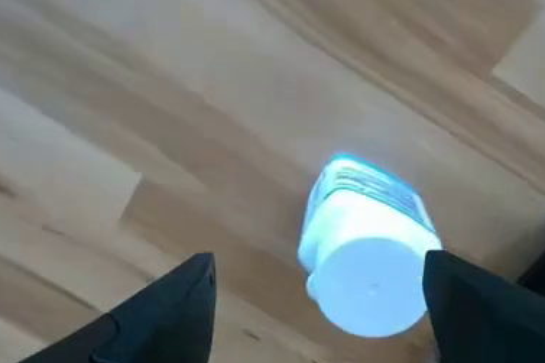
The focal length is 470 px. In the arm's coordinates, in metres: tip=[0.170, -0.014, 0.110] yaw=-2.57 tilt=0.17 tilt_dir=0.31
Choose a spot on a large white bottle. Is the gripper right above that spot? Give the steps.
Large white bottle: at (365, 250)
Spot straight below the gripper: (340, 177)
Error right in the picture ~ 0.009 m
Error up in the picture ~ -0.013 m
Picture right, in the arm's axes = (cos(yaw), sin(yaw)) = (cos(-2.57), sin(-2.57)) = (-0.841, -0.541)
Picture up, in the arm's axes = (-sin(yaw), cos(yaw)) = (0.541, -0.841)
Move = error right * picture right + error up * picture up = 0.009 * (-0.841, -0.541) + (-0.013) * (0.541, -0.841) = (-0.015, 0.006) m
New position = tip + move = (0.170, -0.014) + (-0.015, 0.006) = (0.155, -0.008) m
Distance to move = sqrt((-0.015)**2 + 0.006**2) = 0.016 m
Lined up (within 0.02 m)? 0.016 < 0.02, so yes
